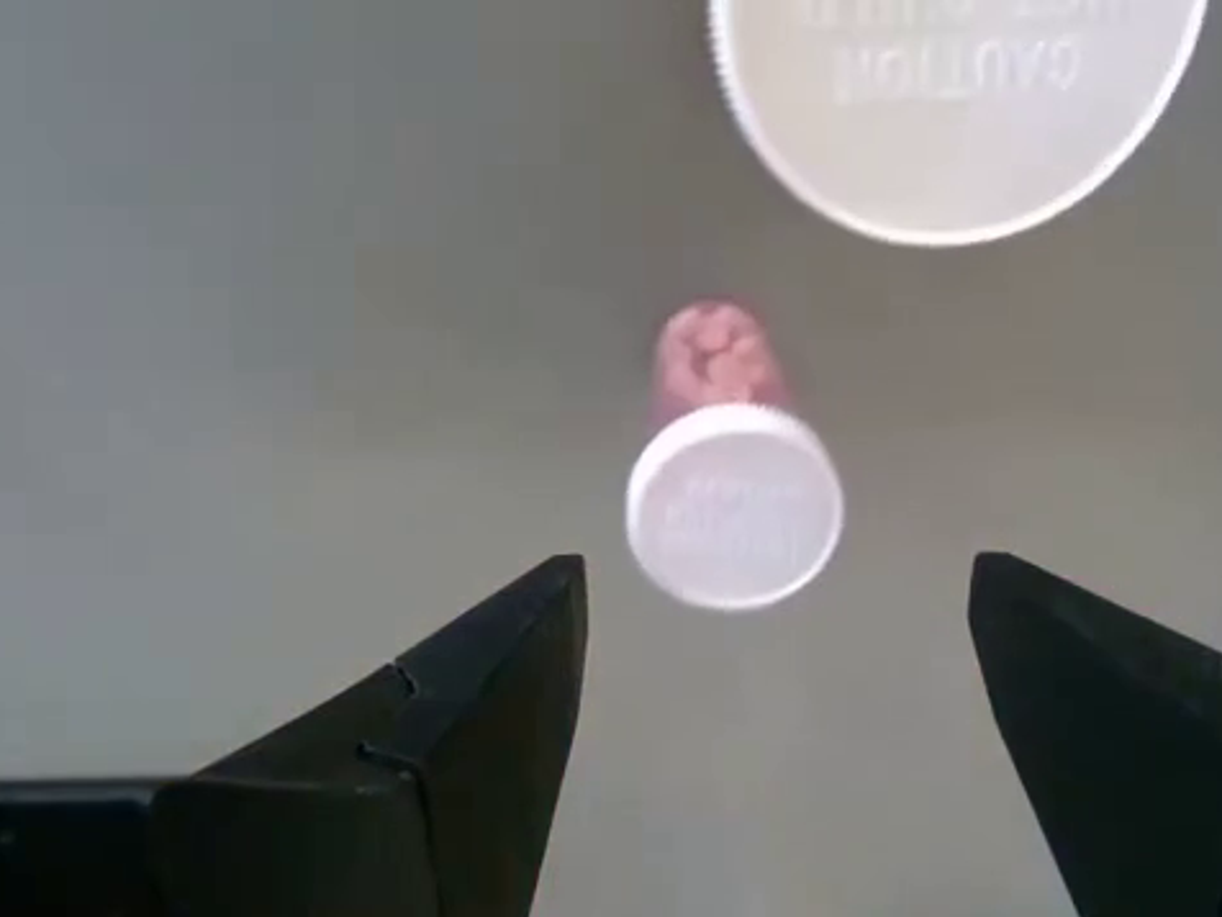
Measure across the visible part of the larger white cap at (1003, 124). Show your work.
Actual span: about 4.0 cm
Edges: (738, 124), (1153, 124)
Span in the image = 1153 - 738 = 415 px
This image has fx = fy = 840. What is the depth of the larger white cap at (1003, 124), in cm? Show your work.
Distance from the camera = focal length * actual span / span in the image = 840 * 4.0 / 415 = 8.1 cm
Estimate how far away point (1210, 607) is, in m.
0.19
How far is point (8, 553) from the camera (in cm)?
16.7
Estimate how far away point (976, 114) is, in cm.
7.9
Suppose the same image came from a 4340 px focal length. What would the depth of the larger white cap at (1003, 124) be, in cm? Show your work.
Distance from the camera = focal length * actual span / span in the image = 4340 * 4.0 / 415 = 41.8 cm
